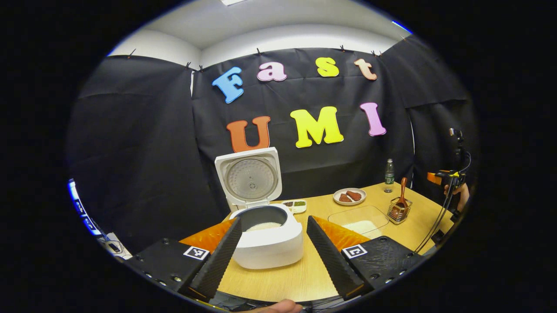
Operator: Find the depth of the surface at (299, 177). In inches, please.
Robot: ~38.1 inches
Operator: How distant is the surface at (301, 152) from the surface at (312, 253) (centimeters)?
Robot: ~73.6 centimeters
